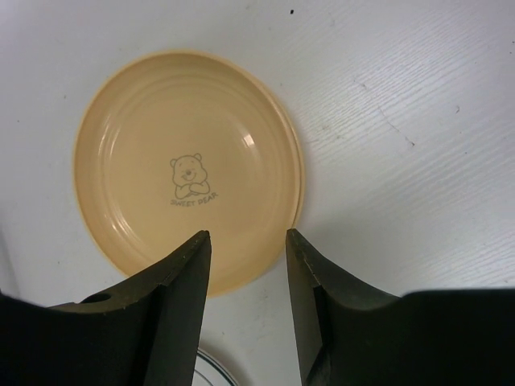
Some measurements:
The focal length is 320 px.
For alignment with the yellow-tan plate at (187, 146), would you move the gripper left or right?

Easy: left.

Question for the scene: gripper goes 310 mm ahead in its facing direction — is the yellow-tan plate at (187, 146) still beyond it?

No

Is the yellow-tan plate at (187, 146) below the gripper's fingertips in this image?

No.

